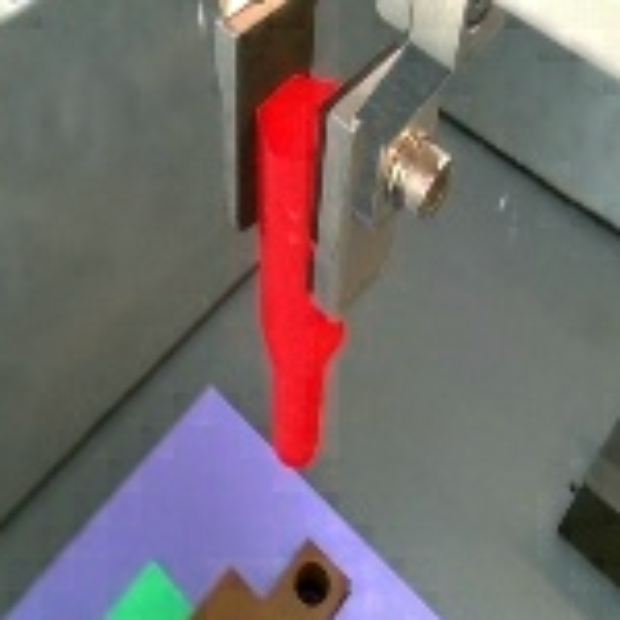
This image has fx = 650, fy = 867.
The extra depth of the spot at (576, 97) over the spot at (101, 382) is 15 centimeters.
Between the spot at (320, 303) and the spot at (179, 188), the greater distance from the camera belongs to the spot at (179, 188).
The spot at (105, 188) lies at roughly 46 centimeters from the camera.
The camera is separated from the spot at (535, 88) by 61 centimeters.
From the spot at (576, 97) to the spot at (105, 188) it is 41 centimeters.
